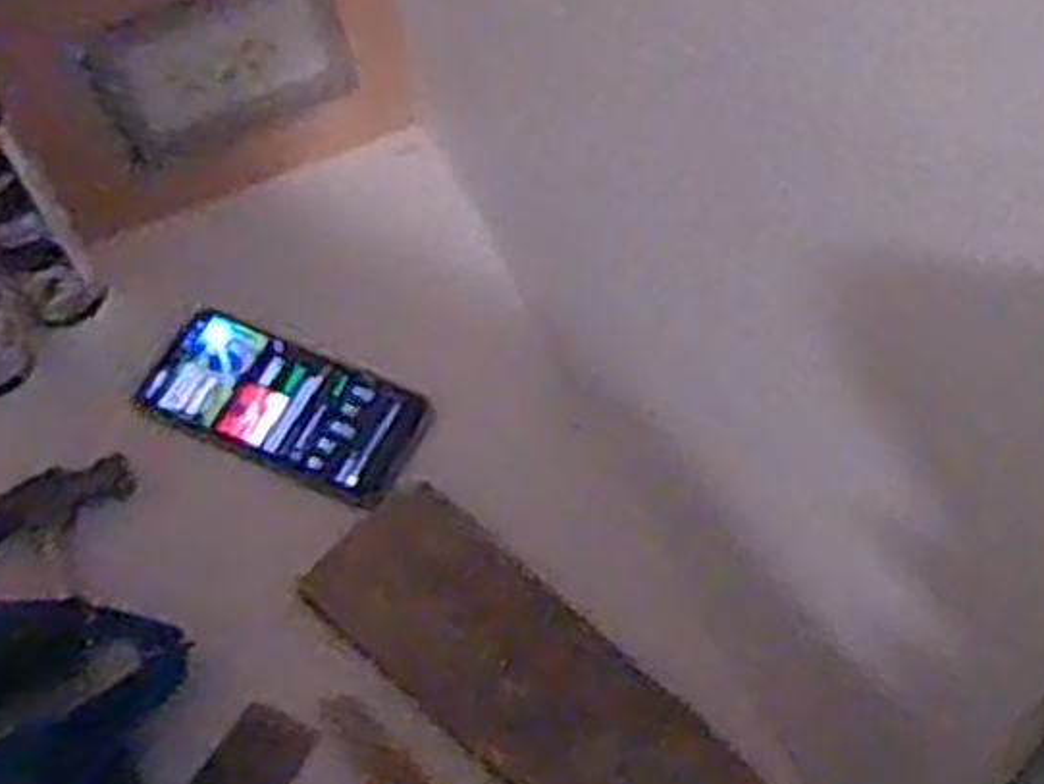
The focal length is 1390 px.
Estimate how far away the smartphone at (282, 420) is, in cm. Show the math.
Edge pixels: (162, 352), (408, 458)
True size parallel to the image plane ≈ 16.3 cm
Size in the image = √((408 - 162)² + (458 - 352)²) = 268 px
Depth = focal length × true size / size in the image = 1390 × 16.3 / 268 = 84.5 cm
